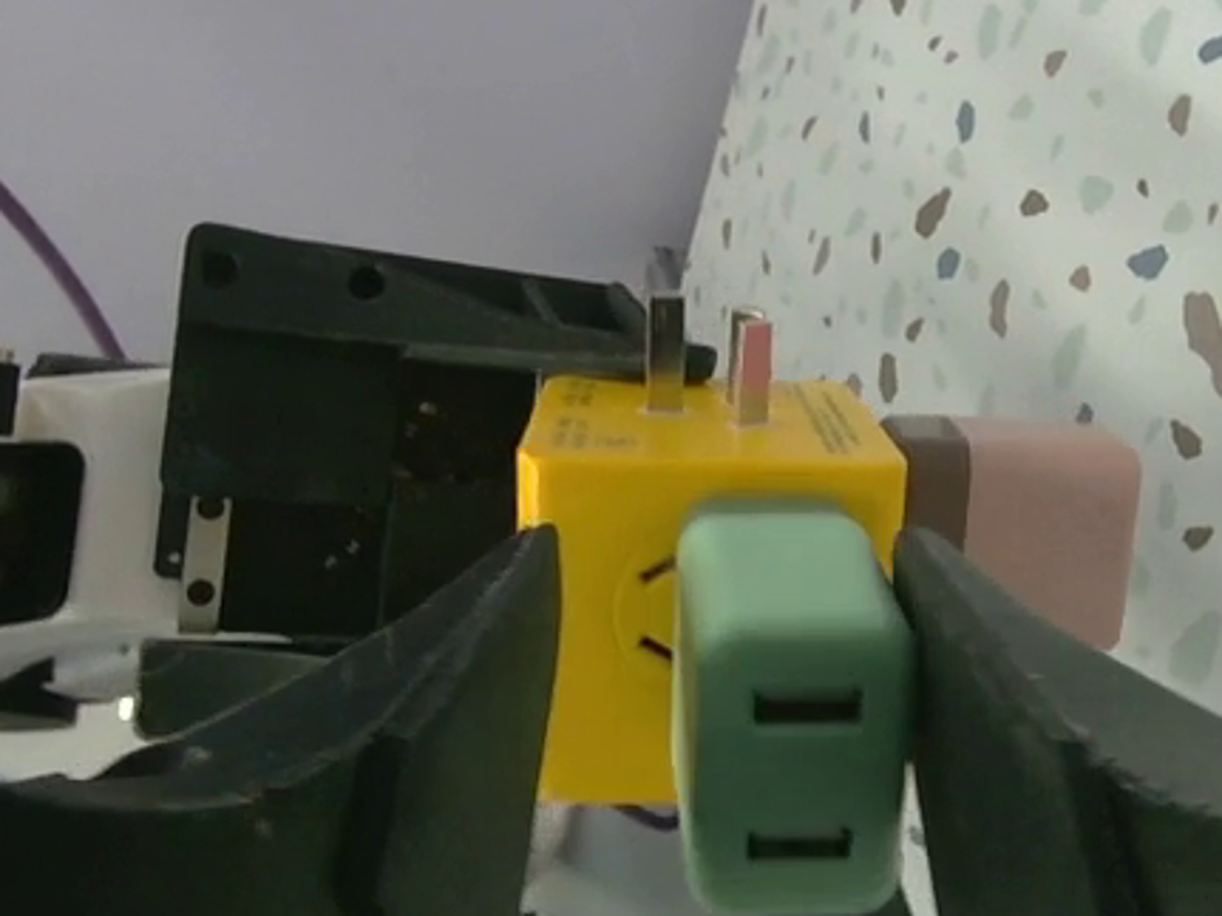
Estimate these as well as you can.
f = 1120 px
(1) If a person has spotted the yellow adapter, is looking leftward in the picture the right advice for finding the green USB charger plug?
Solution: no
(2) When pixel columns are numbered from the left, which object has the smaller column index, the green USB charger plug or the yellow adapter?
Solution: the yellow adapter
